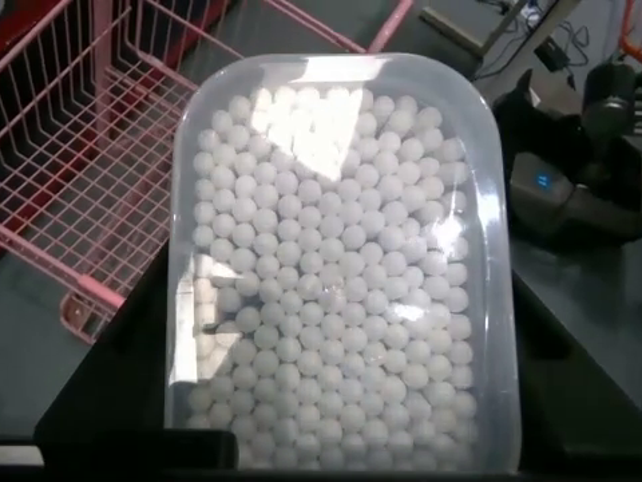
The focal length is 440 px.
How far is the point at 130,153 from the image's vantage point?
4.018 feet

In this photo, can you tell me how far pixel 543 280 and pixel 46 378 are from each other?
4.910 ft

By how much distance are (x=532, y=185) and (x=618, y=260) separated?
57.1 centimetres

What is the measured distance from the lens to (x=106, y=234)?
3.657 feet

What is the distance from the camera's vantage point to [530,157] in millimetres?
1407

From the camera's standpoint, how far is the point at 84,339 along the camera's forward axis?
0.955 meters

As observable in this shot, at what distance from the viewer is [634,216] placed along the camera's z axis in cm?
147.5

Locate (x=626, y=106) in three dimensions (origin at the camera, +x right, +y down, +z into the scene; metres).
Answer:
(0.821, -0.364, 1.248)

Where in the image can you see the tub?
[343,268]

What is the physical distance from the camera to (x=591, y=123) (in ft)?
4.270

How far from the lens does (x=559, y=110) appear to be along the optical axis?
5.012ft

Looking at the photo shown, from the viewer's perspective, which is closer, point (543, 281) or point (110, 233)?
point (110, 233)

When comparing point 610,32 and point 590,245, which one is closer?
point 590,245

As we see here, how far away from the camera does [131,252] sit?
1.123 meters

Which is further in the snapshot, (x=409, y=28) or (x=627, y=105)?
(x=409, y=28)

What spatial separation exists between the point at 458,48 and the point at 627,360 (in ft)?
4.244

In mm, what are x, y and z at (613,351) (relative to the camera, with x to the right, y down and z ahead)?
(950, 362, 1506)

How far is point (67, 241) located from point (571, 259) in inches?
63.21
